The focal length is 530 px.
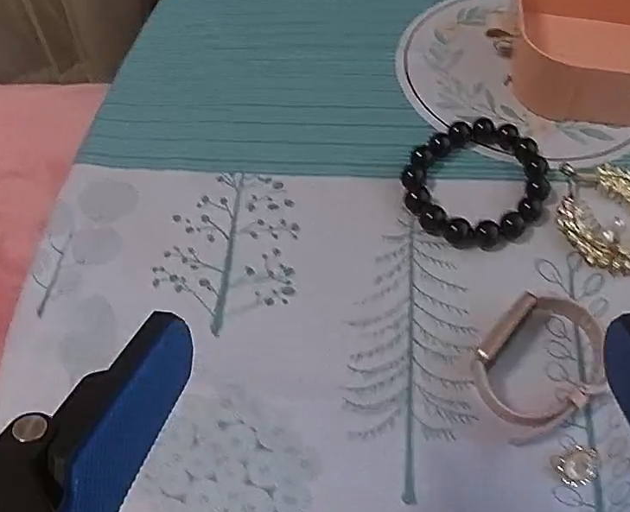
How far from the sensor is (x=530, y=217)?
0.273m

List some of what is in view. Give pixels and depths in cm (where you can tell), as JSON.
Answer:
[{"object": "pink watch band", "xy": [535, 377]}, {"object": "desk", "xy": [258, 464], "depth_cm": 23.5}]

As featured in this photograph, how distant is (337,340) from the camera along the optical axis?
10.26 inches

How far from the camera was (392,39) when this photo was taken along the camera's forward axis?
1.231 feet

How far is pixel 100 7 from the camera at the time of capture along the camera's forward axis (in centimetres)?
107.3

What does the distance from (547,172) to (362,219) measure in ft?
0.368

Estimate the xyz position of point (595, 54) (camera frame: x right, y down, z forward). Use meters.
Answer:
(0.210, -0.148, 0.338)

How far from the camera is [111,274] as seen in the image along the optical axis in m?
0.299

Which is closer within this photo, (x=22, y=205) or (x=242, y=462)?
(x=242, y=462)

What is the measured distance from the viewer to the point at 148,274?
29.6 cm

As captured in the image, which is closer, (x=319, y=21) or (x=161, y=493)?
(x=161, y=493)

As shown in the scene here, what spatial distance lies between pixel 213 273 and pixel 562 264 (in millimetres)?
188

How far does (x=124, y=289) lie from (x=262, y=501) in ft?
0.460

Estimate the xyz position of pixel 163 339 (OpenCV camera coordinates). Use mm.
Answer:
(-31, 18, 106)

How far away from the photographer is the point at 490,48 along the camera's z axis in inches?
14.03

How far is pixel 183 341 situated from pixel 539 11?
0.392 metres

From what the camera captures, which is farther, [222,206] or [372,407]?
[222,206]

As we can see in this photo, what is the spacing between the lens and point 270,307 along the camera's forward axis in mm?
275
